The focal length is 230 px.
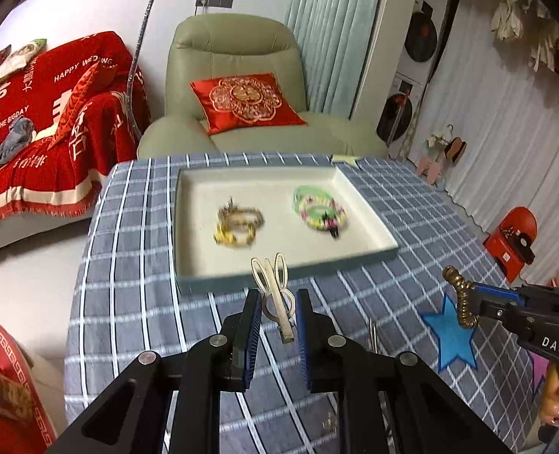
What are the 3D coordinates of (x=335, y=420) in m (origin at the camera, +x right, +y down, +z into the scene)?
(0.052, 0.177, 0.156)

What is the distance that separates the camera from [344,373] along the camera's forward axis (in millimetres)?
62

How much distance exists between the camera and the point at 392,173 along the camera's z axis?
56.1 centimetres

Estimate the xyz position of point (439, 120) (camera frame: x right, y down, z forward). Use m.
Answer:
(1.629, -1.109, 1.808)

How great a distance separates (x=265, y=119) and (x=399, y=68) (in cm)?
142.5

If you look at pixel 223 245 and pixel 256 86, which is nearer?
pixel 223 245

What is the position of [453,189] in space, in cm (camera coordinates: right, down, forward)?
(178.2, -40.6, 189.6)

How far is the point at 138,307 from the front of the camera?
207 millimetres

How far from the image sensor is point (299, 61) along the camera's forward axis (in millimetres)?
1154

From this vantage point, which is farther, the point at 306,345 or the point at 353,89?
the point at 353,89

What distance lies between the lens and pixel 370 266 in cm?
30.5

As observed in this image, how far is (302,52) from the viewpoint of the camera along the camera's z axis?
3.967 feet

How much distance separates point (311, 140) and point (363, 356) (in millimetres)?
854

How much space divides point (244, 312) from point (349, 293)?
202 mm

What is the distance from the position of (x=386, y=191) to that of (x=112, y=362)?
1.813ft

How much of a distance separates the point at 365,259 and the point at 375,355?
22.6cm

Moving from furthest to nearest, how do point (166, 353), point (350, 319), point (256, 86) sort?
point (256, 86) → point (350, 319) → point (166, 353)

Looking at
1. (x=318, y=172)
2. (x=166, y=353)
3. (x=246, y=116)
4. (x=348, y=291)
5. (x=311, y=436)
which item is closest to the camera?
(x=311, y=436)

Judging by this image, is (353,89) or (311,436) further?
(353,89)

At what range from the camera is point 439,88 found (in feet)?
5.53

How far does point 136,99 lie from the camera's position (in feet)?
3.11

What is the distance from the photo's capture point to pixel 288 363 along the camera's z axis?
7.70 inches

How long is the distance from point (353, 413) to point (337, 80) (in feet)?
4.52
